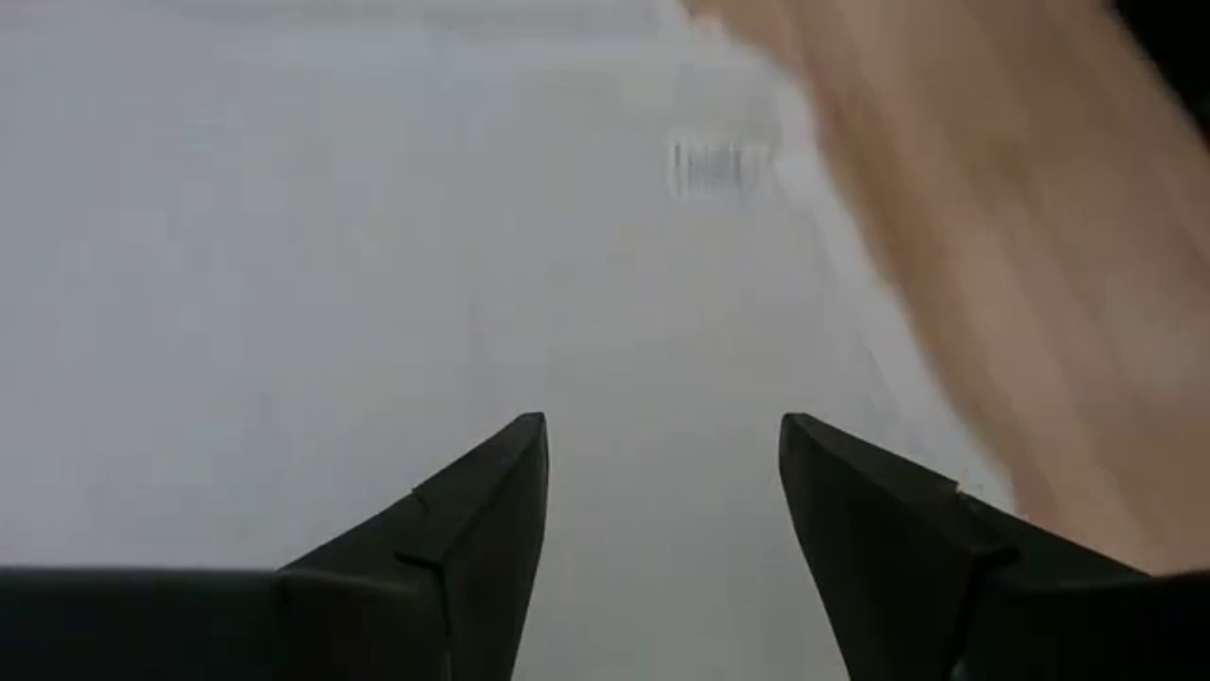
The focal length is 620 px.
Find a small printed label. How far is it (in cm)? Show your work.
Location: (715, 167)
Endpoints: (667, 164), (765, 173)
Size in the image = √((765 - 667)² + (173 - 164)²) = 98 px
Actual size ≈ 3.5 cm
Distance from the camera = focal length · actual size / size in the image = 620 · 3.5 / 98 = 22.1 cm
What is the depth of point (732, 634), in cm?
14.5
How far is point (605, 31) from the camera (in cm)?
22.5
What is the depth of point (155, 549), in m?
0.129
